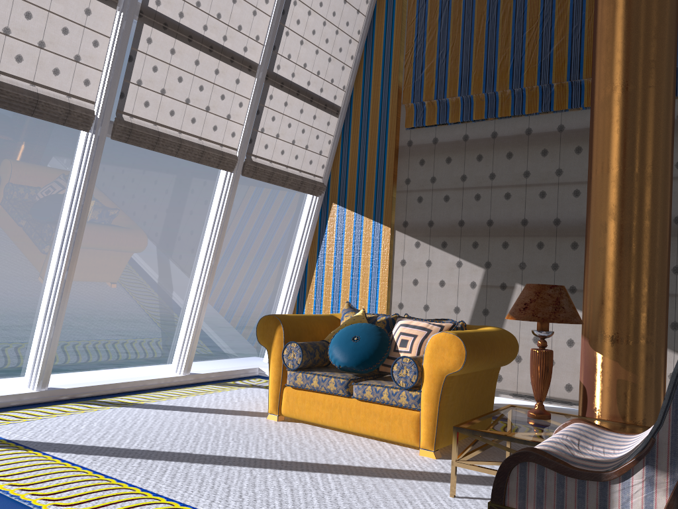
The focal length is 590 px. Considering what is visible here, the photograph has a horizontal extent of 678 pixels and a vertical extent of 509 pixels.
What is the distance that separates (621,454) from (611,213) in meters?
1.89

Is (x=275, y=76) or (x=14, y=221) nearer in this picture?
(x=275, y=76)

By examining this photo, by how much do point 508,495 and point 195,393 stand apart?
157 inches

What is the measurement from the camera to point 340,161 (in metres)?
6.99

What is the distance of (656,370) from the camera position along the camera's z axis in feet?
11.6

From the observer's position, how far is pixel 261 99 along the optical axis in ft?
19.3

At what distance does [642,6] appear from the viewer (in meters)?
3.63

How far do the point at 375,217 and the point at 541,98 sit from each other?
7.04ft

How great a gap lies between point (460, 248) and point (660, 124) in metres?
2.71

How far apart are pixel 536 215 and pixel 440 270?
1133mm

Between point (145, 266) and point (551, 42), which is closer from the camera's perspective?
point (551, 42)

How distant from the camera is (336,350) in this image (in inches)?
171

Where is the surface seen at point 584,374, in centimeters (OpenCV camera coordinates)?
(148, 72, 373)

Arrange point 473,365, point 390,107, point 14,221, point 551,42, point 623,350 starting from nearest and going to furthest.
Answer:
point 623,350, point 473,365, point 551,42, point 390,107, point 14,221

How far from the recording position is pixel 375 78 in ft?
22.3

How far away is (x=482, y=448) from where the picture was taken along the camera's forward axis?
3.39 meters

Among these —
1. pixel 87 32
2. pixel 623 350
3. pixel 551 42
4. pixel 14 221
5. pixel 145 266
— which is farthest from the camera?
pixel 145 266

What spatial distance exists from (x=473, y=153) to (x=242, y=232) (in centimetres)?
2566

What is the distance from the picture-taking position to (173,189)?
28490 millimetres

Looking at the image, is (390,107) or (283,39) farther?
(390,107)

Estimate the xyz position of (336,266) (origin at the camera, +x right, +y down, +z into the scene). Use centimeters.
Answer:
(-18, 7, 691)

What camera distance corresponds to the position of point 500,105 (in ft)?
19.4

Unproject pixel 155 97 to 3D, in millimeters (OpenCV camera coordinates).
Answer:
(-1650, -1368, 4933)
